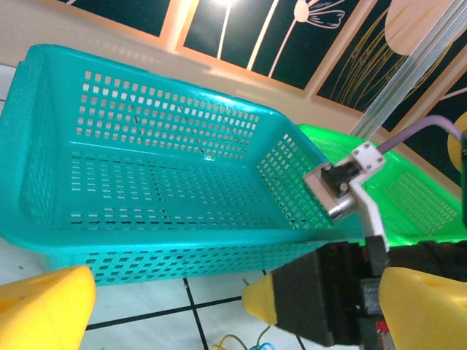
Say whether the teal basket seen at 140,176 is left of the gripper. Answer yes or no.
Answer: yes
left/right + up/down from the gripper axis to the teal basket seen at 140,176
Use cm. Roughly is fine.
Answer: left by 12 cm and down by 9 cm
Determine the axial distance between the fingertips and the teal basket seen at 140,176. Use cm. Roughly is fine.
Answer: around 25 cm
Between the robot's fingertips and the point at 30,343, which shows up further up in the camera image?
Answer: the robot's fingertips
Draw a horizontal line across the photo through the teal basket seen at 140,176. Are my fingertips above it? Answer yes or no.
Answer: no
